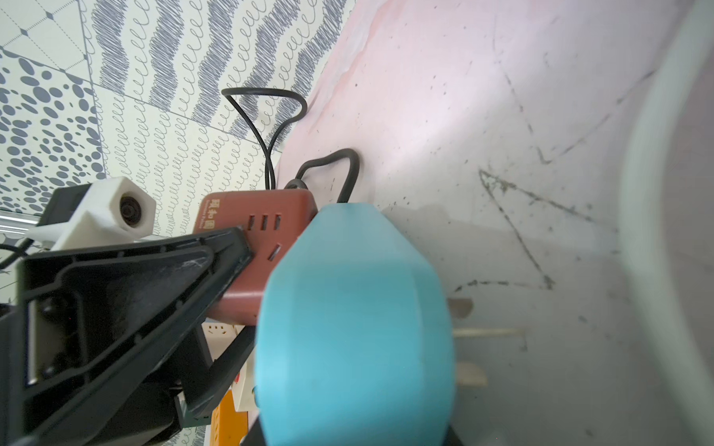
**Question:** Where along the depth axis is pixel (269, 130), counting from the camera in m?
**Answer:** 0.459

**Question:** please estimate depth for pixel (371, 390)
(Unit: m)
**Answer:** 0.050

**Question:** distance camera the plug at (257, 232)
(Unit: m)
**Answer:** 0.123

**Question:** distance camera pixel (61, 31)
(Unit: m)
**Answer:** 0.306

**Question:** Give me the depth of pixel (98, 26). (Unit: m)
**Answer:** 0.307

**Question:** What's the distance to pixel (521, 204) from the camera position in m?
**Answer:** 0.099

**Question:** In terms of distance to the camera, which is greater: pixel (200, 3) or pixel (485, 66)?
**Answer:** pixel (200, 3)

